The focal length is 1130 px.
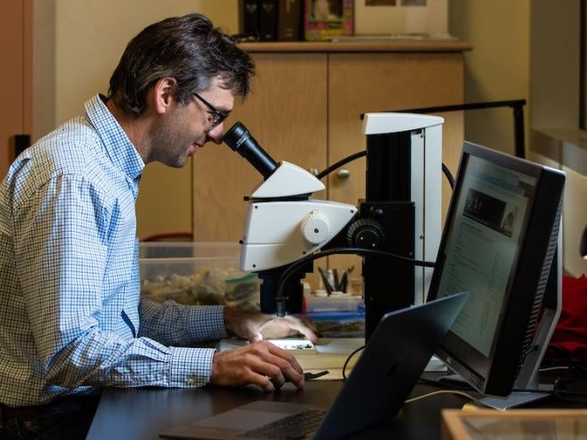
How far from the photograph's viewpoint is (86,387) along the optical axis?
1.97 m

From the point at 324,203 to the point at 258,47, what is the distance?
1.43 m

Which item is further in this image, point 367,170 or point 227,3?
point 227,3

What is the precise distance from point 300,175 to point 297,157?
4.37 ft

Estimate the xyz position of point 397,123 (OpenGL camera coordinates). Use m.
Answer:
(0.20, 0.19, -2.17)

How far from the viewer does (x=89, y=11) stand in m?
3.78

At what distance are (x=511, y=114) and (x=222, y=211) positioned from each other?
106cm

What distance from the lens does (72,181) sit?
1.93 meters

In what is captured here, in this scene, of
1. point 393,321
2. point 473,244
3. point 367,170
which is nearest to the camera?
point 393,321

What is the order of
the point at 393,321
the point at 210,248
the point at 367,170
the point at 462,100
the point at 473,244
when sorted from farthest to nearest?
the point at 462,100 → the point at 210,248 → the point at 367,170 → the point at 473,244 → the point at 393,321

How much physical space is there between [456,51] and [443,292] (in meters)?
1.66

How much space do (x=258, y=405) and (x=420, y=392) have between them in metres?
0.29

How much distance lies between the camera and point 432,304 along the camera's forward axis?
1.58 metres

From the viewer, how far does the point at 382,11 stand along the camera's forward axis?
12.1 ft

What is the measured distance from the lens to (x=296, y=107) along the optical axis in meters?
3.46

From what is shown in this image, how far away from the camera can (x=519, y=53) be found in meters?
3.83

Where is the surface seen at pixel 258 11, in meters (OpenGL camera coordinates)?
(-0.11, 0.66, -3.58)

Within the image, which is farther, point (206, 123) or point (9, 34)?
point (9, 34)

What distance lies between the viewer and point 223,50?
2302 mm

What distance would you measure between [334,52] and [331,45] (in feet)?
0.11

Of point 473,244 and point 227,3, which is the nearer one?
point 473,244

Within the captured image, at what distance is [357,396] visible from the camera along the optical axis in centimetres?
155

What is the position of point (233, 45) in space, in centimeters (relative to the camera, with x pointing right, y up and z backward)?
(-12, 36, -231)
